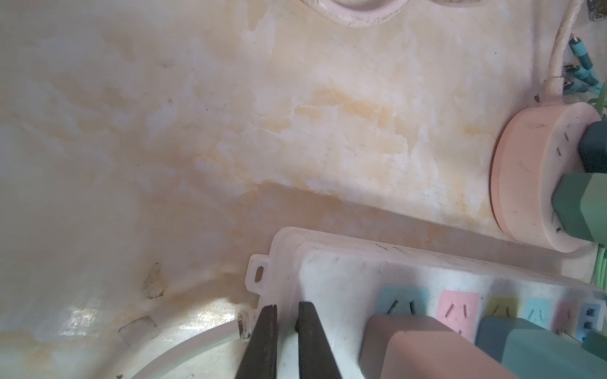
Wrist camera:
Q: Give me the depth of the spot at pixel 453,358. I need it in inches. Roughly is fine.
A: ~4 in
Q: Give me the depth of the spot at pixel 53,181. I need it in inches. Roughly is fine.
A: ~3 in
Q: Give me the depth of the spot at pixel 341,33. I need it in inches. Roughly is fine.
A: ~5 in
